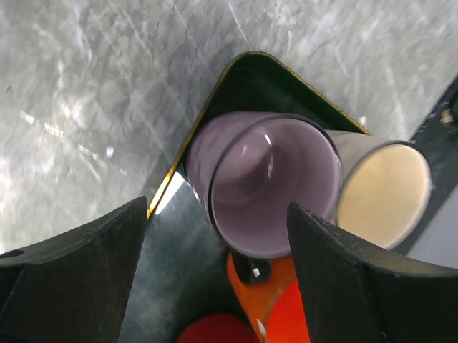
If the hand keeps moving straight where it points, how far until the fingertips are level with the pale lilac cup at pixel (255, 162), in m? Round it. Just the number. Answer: 0.08
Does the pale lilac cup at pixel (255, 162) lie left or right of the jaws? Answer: right
